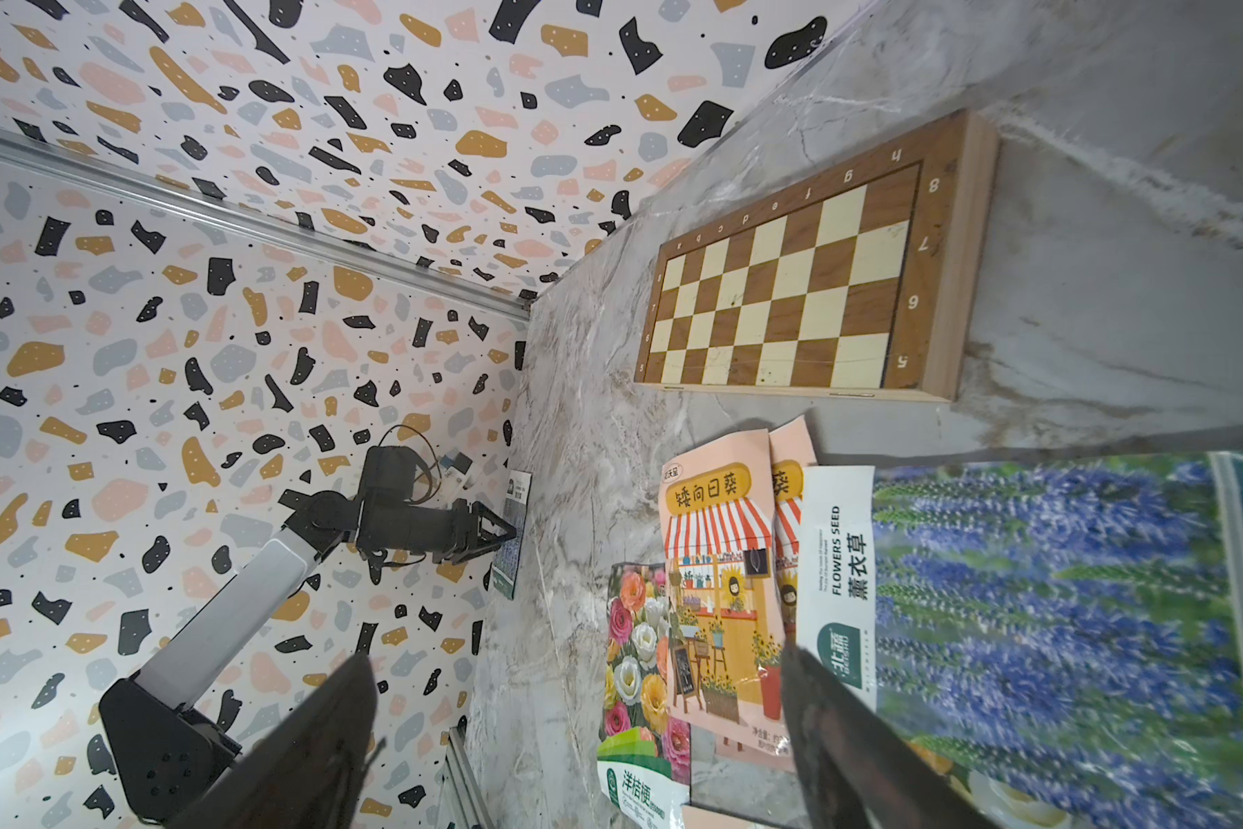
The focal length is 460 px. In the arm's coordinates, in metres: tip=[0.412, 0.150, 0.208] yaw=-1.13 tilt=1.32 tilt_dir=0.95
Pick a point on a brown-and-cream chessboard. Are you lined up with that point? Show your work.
Brown-and-cream chessboard: at (786, 288)
Where the gripper would land if lowered vertically: (1030, 697)
Offset right in the picture ≈ -0.024 m
Offset up in the picture ≈ 0.197 m
Picture right, in the arm's axes = (cos(yaw), sin(yaw)) = (cos(-1.13), sin(-1.13)) = (0.427, -0.904)
Picture up, in the arm's axes = (-sin(yaw), cos(yaw)) = (0.904, 0.427)
Move = offset right × picture right + offset up × picture up = -0.024 × (0.427, -0.904) + 0.197 × (0.904, 0.427) = (0.168, 0.106) m
Goal = tip + move = (0.412, 0.150) + (0.168, 0.106) = (0.580, 0.256) m
Length of the move = √(0.168² + 0.106²) = 0.199 m
Lined up (within 0.02 m)? 0.199 ≥ 0.02, so no
